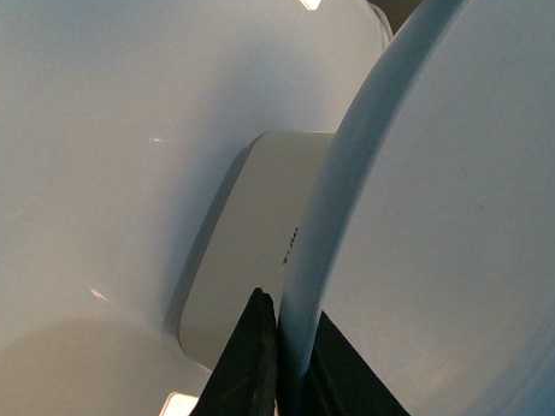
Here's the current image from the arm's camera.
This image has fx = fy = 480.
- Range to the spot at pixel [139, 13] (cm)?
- 40 cm.
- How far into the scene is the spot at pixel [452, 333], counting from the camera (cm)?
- 17 cm.
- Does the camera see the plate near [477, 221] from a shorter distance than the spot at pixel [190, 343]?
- Yep.
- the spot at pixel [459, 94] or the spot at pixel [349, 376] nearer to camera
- The spot at pixel [349, 376].
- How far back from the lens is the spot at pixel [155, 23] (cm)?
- 42 cm.
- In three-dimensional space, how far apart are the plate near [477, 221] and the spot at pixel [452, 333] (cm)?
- 4 cm.
